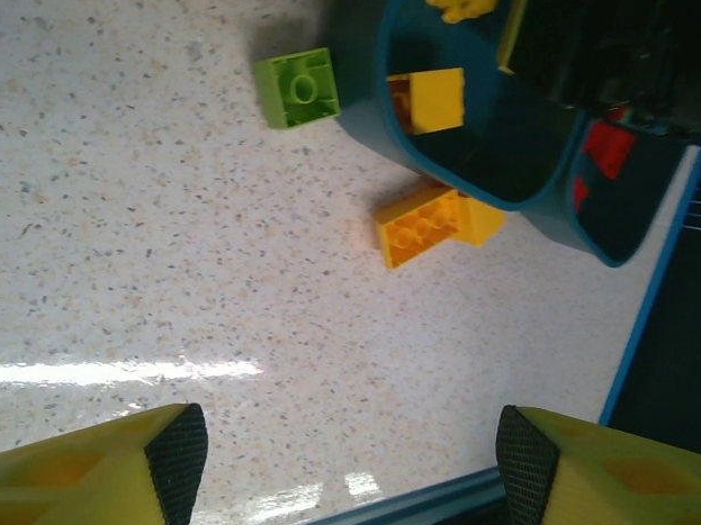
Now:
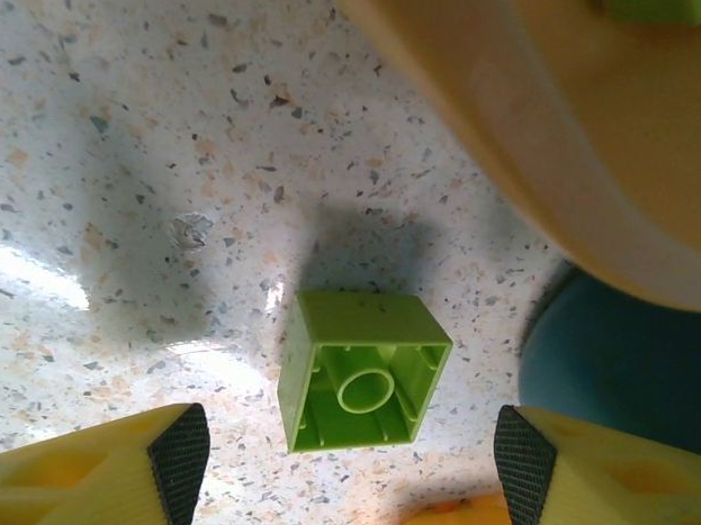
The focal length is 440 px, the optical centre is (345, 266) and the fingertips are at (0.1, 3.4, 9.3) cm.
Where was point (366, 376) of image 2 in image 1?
[301, 77]
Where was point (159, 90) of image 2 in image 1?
out of view
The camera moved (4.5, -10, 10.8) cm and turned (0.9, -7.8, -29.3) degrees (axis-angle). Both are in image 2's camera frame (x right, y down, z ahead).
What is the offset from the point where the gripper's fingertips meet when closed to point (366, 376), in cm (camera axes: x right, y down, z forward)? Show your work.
In image 1: (301, 77)
Lens distortion: small
With the camera's turn undone = (301, 77) rotated by (-0.9, 7.8, 29.3) degrees = (455, 101)
Disparity in y = 101 − 376 = -275 px
Pixels from centre = 101 − 266 = -165 px
Depth = (focal length × move down − pixels from centre × move ahead) ÷ disparity = (440 × (-10) − (-165) × 10.8) ÷ (-275) = (-4400 − (-1782)) ÷ (-275) = -2618 ÷ (-275) = 9.5 cm
Right of the camera = (x − centre x) × depth ÷ focal length = (366 − 345) × 9.5 ÷ 440 = 0.5 cm
Down from the camera = (y − centre y) × depth ÷ focal length = (376 − 266) × 9.5 ÷ 440 = 2.4 cm
From the fingertips = (right, down, depth) − fingertips = (0.5, 2.4, 9.5) − (0.1, 3.4, 9.3) = (0.4, -1.0, 0.2) cm
Between the fingers? maybe
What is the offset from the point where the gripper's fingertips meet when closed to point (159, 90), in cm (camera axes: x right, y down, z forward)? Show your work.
In image 1: out of view, so can't triangulate
Depth ≈ 7.7 cm
Right of the camera = (x − centre x) × depth ÷ focal length = (159 − 345) × 7.7 ÷ 440 = -3.3 cm
Down from the camera = (y − centre y) × depth ÷ focal length = (90 − 266) × 7.7 ÷ 440 = -3.1 cm
From the fingertips = (right, down, depth) − fingertips = (-3.3, -3.1, 7.7) − (0.1, 3.4, 9.3) = (-3.4, -6.5, -1.6) cm
Between the fingers? no
